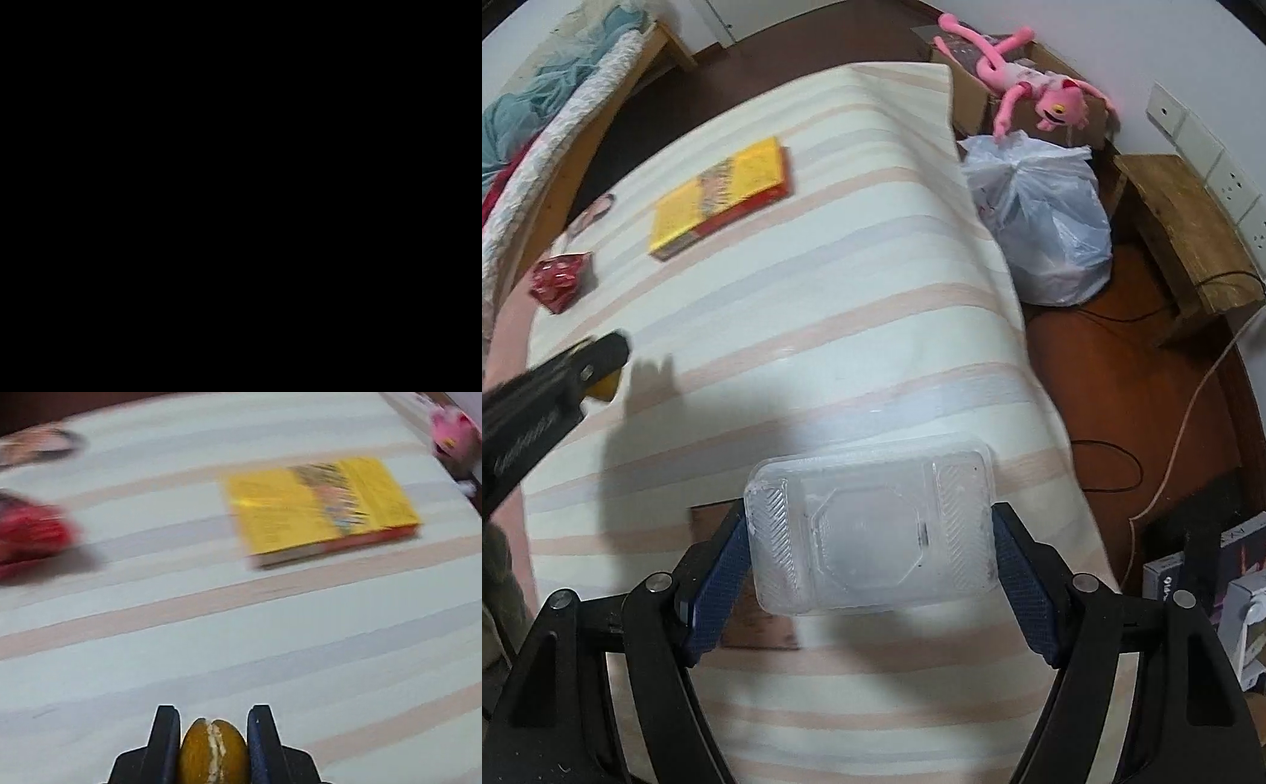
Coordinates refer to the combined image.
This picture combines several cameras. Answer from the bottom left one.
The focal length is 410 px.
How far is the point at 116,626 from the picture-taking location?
0.178 m

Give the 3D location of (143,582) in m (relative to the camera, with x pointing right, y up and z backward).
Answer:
(-0.047, 0.003, -0.191)

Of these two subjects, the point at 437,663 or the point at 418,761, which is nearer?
the point at 418,761

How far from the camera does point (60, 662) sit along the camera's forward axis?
0.550ft

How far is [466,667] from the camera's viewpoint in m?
0.174

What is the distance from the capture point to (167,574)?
0.194 m

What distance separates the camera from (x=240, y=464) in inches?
9.27

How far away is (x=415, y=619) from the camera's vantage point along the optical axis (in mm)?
187

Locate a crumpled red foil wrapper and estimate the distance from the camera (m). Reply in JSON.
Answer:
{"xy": [14, 537], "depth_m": 0.171}

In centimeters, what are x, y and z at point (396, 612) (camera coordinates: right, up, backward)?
(7.7, -1.1, -18.8)

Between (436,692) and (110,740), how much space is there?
0.482 ft

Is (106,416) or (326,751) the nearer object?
(326,751)

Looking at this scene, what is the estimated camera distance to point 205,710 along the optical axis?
0.527 feet

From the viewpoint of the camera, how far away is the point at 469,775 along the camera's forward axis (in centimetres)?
14.7

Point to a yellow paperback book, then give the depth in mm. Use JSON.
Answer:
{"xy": [324, 506], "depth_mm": 206}

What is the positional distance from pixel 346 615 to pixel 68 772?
14.3 centimetres

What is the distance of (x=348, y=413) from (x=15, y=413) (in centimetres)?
108.0

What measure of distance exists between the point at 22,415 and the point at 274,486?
1078 millimetres

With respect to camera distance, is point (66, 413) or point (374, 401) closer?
point (374, 401)
